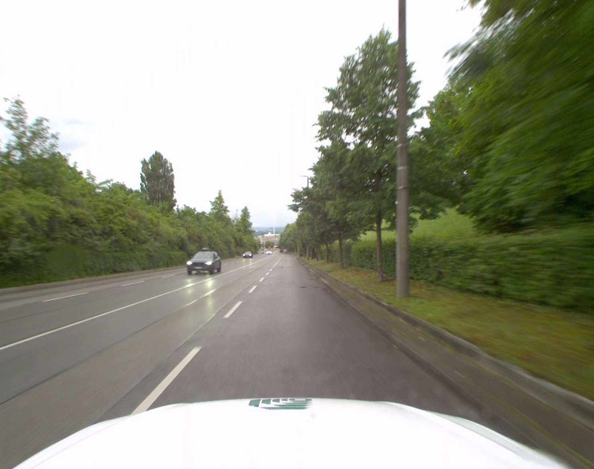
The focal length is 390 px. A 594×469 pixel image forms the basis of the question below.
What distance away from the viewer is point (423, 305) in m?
8.07

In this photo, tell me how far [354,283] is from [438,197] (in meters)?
4.41

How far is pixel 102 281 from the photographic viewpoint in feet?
68.8

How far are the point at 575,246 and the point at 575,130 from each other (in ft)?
5.11

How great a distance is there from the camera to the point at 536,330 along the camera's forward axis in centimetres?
516

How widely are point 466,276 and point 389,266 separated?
6.47 m

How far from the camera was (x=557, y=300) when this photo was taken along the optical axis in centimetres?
574

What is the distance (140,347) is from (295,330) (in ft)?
9.75

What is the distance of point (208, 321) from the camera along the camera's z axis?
8.67m

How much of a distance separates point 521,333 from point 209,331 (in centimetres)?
521

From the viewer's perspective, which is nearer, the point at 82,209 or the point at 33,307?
the point at 33,307

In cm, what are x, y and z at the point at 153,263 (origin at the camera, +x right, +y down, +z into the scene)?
(-1265, 260, 3304)

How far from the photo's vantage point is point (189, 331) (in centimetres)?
756

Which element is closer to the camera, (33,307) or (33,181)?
(33,307)

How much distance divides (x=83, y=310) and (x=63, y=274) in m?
11.1

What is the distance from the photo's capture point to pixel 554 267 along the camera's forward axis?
18.7 ft

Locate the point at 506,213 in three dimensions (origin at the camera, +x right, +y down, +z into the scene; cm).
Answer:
(590, -57, 1140)

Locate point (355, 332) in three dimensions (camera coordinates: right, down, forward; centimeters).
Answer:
(110, 187, 743)

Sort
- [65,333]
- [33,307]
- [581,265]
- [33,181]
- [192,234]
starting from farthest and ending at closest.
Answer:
[192,234], [33,181], [33,307], [65,333], [581,265]

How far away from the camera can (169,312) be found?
400 inches

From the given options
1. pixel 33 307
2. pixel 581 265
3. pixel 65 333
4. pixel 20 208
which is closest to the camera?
pixel 581 265

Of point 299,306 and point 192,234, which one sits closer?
point 299,306

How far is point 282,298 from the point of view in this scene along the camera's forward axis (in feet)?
42.8
